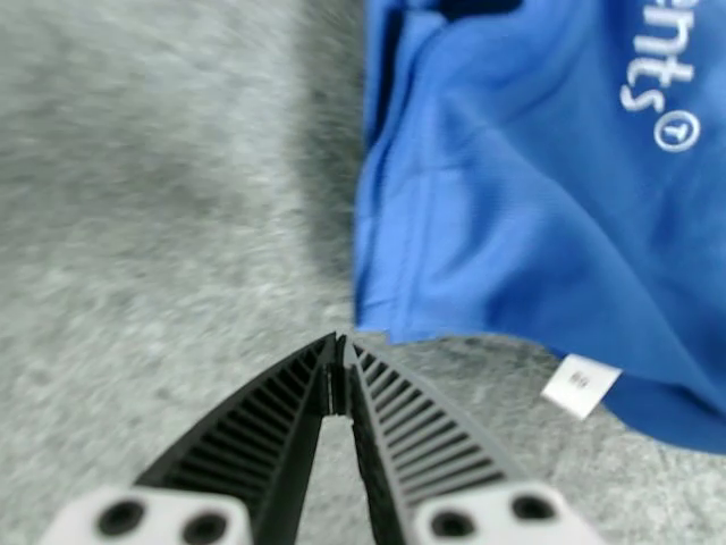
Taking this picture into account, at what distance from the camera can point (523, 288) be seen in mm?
167

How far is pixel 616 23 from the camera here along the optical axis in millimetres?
166

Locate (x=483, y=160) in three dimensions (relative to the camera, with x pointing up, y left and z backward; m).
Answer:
(0.034, -0.041, -0.164)

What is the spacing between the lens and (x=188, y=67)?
169 millimetres

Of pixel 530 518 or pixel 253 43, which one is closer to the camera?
pixel 530 518

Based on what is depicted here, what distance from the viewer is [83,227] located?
171 millimetres

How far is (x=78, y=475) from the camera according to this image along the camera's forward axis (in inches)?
6.94

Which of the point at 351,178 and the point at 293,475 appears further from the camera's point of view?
the point at 351,178

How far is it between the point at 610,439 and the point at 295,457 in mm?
141

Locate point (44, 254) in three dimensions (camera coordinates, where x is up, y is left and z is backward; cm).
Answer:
(0.4, 10.1, -17.0)

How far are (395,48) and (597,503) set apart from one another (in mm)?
175

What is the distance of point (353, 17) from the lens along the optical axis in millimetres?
173

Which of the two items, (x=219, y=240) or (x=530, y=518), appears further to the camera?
(x=219, y=240)

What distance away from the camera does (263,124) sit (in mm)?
173

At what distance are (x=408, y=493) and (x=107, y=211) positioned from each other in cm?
13.9

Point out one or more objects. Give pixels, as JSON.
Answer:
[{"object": "white tag", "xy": [581, 386]}]

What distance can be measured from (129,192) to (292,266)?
0.058m

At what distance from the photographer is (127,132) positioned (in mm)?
169
